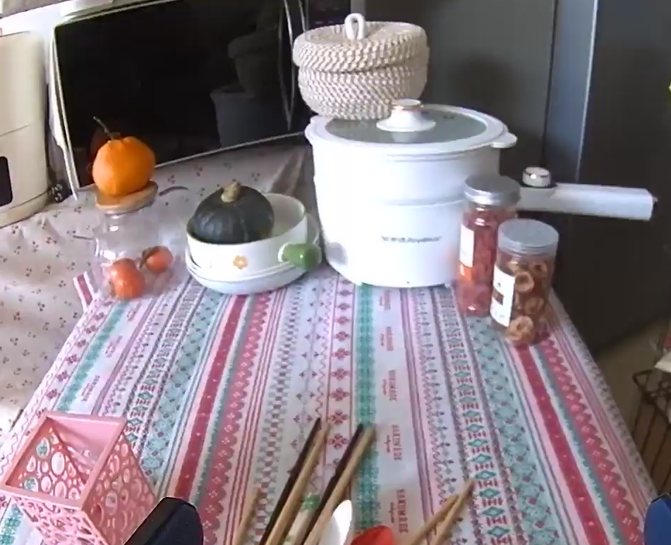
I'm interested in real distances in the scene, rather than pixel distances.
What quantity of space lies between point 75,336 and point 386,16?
0.839 metres

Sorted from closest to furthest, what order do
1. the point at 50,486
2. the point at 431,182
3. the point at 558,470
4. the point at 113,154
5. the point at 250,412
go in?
1. the point at 50,486
2. the point at 558,470
3. the point at 250,412
4. the point at 431,182
5. the point at 113,154

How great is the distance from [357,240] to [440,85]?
0.467 meters

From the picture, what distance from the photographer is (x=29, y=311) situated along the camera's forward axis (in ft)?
2.472

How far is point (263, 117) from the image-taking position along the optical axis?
2.601ft

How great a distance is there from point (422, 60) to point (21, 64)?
0.594m

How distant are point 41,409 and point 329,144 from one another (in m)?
0.414

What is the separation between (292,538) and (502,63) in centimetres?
72.5

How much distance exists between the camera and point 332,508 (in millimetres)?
350

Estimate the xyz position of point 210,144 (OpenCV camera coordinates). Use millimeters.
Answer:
(-194, -197, 769)

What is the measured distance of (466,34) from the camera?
80.0cm

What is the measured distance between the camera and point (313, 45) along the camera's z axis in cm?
58.4

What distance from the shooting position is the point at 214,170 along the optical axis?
32.12 inches

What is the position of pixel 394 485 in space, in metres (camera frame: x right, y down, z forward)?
(0.042, 0.162, 0.372)

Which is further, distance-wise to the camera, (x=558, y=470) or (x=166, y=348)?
(x=166, y=348)

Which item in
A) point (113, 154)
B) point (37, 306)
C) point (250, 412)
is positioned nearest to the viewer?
point (250, 412)

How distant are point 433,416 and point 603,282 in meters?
0.554

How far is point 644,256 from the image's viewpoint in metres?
0.863

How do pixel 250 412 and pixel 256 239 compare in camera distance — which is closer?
pixel 250 412

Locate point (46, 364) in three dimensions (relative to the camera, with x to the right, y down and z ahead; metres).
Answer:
(-0.507, 0.138, 0.793)

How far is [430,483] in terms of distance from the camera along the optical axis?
0.370 m

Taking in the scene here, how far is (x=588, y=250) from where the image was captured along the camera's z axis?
2.504ft

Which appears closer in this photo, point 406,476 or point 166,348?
point 406,476
